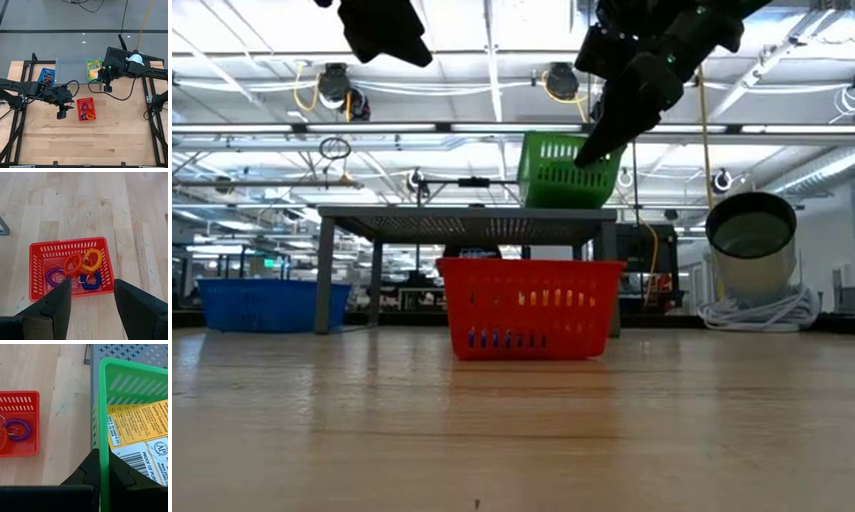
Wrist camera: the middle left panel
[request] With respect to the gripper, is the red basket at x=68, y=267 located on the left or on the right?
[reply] left
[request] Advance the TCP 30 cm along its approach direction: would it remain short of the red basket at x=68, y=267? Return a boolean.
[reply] false
